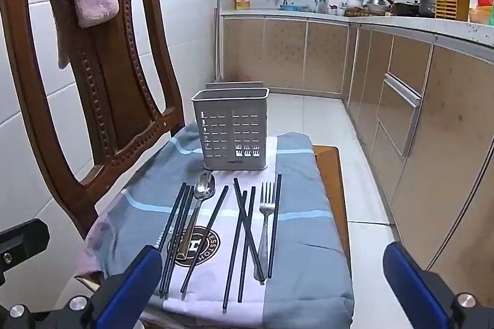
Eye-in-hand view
Before the grasp: does the grey perforated utensil holder at 233,127 fit within a 30 cm grip aperture?

Yes.

What distance separates the fork at 266,212 from the camera? I need it in cm. Digits only.

43.1

Which of the cloth-covered chair seat at 304,249 and the spoon at 203,191 is at the front, depth-wise?

cloth-covered chair seat

